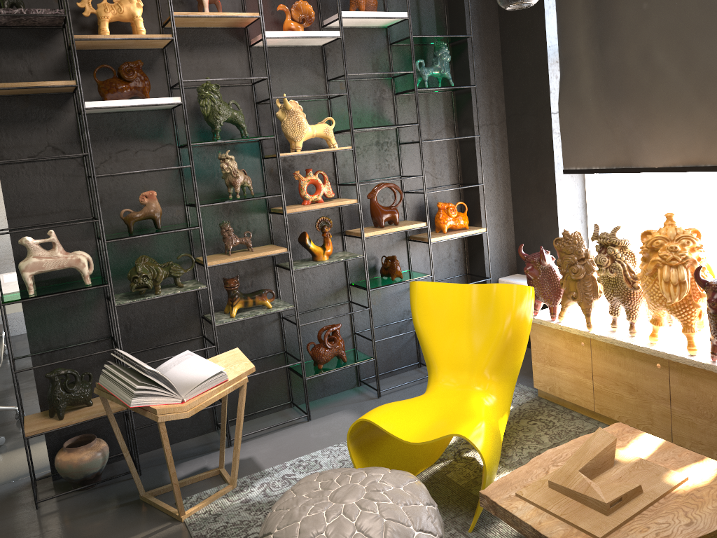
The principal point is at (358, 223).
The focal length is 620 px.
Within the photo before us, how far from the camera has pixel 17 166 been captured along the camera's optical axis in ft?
10.4

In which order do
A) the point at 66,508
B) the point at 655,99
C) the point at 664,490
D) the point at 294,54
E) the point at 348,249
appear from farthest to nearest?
the point at 348,249 → the point at 294,54 → the point at 655,99 → the point at 66,508 → the point at 664,490

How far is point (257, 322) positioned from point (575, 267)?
1.91 m

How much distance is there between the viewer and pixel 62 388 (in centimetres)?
317

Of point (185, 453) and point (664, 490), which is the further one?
point (185, 453)

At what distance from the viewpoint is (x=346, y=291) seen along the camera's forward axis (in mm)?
4151

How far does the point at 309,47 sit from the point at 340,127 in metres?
0.54

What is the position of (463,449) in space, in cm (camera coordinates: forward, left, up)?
(322, -54, -117)

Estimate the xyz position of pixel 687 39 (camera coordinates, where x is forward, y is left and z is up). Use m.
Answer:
(3.22, -1.71, 0.96)

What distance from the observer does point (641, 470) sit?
2.31 meters

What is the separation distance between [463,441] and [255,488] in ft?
3.64

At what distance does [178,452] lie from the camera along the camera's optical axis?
3538 mm

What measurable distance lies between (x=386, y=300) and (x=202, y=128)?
1.69m

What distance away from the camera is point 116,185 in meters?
3.42

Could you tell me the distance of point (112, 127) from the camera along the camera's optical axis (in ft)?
11.1

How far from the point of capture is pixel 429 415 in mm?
2847

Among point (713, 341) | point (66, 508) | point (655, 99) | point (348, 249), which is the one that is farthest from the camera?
point (348, 249)

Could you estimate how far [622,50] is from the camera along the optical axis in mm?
3542

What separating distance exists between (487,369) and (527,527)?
0.97m

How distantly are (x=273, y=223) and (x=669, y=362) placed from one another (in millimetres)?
2305

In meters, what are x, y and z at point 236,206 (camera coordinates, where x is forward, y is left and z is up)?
(3.75, 0.74, 0.11)

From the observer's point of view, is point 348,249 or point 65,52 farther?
point 348,249
